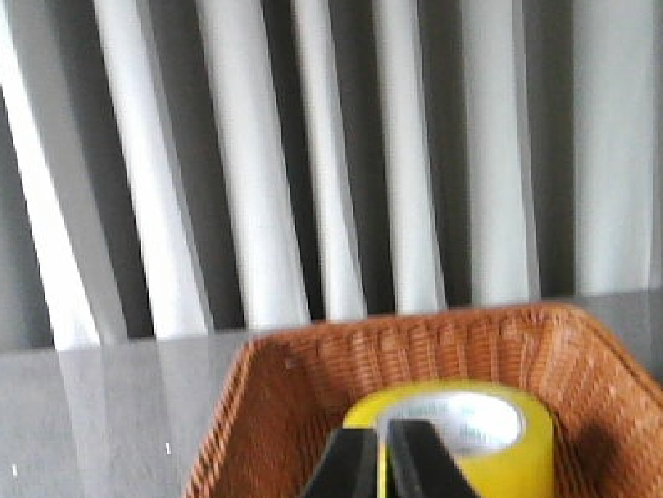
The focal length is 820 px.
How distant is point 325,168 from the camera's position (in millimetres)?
772

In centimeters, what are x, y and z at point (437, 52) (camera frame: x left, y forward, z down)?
(-9.8, 75.6, -18.0)

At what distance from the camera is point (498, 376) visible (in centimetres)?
57.0

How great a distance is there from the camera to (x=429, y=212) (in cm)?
77.6

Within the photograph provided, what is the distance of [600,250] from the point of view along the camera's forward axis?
79.7cm

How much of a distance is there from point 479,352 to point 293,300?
277mm

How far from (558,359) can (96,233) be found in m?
0.452

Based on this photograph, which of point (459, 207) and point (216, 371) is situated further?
point (459, 207)

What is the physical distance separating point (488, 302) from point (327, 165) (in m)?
0.213

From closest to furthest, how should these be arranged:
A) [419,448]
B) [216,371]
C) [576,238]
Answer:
1. [419,448]
2. [216,371]
3. [576,238]

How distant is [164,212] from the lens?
30.62 inches

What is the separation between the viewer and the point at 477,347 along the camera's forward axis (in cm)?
57.3

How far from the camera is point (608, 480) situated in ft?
1.430

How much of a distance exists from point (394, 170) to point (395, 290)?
0.125m

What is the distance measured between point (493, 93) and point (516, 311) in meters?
0.252

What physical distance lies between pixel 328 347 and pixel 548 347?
0.155m

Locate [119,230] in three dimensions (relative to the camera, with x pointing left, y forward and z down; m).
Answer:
(0.203, 0.812, -0.017)

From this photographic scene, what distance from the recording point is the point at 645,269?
789mm

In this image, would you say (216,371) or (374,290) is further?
(374,290)

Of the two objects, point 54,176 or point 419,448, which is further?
point 54,176

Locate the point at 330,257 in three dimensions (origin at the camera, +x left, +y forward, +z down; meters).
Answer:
(0.001, 0.799, 0.008)

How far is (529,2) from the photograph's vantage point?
29.26 inches

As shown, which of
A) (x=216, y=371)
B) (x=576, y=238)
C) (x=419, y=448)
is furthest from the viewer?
(x=576, y=238)
